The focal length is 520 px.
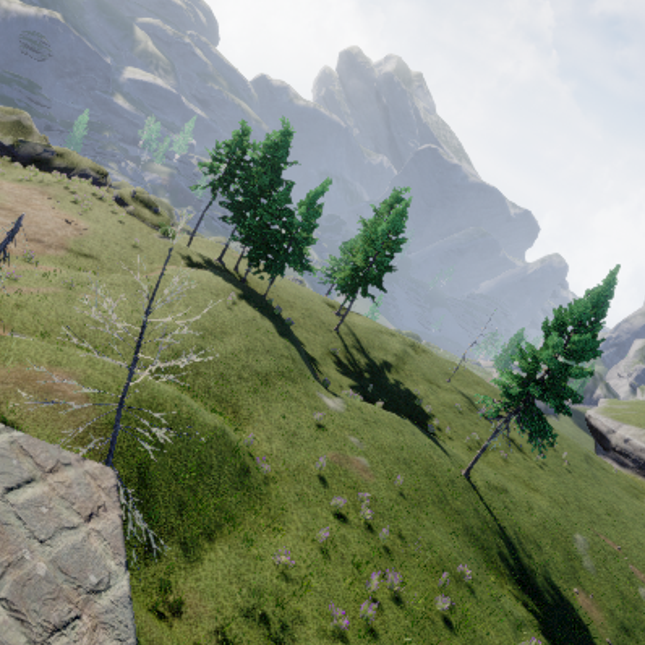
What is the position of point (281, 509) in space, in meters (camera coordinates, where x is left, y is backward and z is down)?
(1.52, -21.39, 6.95)

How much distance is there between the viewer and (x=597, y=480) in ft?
149

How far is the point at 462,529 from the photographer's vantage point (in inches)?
1121

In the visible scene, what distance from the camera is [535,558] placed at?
3121cm

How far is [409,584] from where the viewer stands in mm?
21155

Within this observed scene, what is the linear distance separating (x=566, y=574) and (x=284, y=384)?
19.7m

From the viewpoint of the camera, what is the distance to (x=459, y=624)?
2109 centimetres

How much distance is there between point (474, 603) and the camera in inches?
930

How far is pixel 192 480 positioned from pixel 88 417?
163 inches

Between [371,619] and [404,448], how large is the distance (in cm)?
1339

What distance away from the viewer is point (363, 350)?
46105mm

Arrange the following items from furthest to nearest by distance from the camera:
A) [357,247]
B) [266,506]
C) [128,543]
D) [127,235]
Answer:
[357,247]
[127,235]
[266,506]
[128,543]

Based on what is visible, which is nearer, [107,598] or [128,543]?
[107,598]

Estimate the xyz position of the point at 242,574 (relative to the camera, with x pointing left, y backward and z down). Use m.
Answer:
(2.41, -17.55, 7.56)

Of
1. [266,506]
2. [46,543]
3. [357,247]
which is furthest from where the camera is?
[357,247]

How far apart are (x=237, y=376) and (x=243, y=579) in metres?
11.9

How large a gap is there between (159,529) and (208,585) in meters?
2.19

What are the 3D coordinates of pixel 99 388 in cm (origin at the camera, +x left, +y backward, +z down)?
(754, -1865, 205)

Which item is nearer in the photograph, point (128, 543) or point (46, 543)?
point (46, 543)

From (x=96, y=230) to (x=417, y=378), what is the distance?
29.0 metres

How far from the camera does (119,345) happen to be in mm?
24723

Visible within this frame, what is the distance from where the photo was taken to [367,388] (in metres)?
40.2

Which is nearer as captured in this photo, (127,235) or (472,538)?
(472,538)
